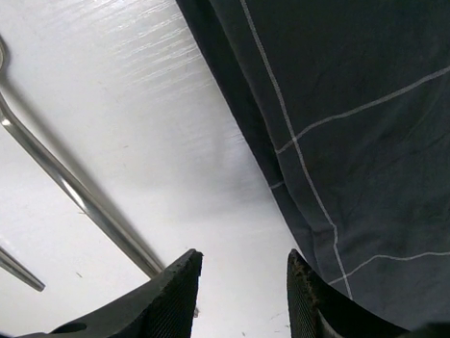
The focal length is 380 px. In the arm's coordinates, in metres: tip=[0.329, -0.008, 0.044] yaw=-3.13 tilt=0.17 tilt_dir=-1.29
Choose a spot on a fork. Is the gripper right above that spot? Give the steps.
Fork: pixel (45, 163)
Spot straight below the gripper: (246, 201)
Gap right in the picture ≈ -0.087 m
Gap up in the picture ≈ 0.020 m
Picture right, in the arm's axes = (cos(yaw), sin(yaw)) = (cos(-3.13), sin(-3.13)) = (-1.000, -0.012)
Picture up, in the arm's axes = (-sin(yaw), cos(yaw)) = (0.012, -1.000)
Move = gap right × picture right + gap up × picture up = -0.087 × (-1.000, -0.012) + 0.020 × (0.012, -1.000) = (0.087, -0.019) m
Goal = tip + move = (0.329, -0.008) + (0.087, -0.019) = (0.416, -0.027) m
Length of the move = √(0.087² + (-0.019)²) = 0.089 m
Lined up (within 0.02 m)? 0.089 ≥ 0.02, so no
